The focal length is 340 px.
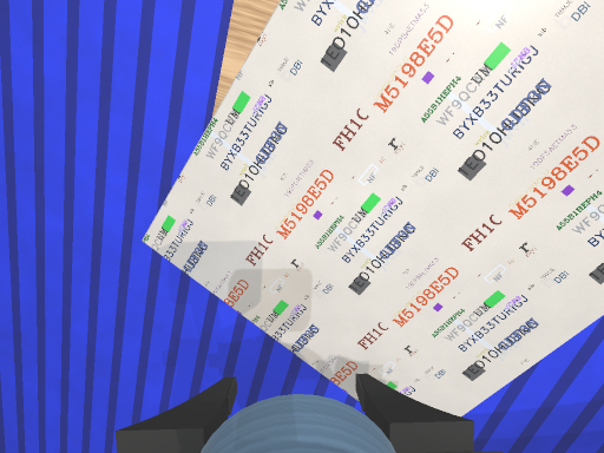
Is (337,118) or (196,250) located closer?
(337,118)

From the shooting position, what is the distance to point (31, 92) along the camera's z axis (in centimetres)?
27.8

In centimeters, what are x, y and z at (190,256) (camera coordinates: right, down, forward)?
(-6.5, 1.8, 19.9)

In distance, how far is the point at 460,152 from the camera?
0.156 m

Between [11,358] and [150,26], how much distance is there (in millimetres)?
390

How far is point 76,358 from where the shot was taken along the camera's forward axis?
0.365m

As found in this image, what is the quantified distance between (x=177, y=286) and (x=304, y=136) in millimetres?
210

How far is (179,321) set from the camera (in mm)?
324

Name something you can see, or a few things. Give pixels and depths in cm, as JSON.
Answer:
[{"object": "box", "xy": [406, 190], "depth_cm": 16.5}]

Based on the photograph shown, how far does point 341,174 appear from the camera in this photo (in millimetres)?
168

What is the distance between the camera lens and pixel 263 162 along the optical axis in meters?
0.174

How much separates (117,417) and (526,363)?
40.8 cm

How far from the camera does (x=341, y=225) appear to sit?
17.7cm

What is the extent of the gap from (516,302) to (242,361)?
0.794 ft

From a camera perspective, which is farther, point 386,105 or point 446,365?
point 446,365

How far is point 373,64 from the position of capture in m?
0.151

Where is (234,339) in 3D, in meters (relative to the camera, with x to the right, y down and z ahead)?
(-0.063, 0.105, 0.318)

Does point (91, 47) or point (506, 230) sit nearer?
point (506, 230)
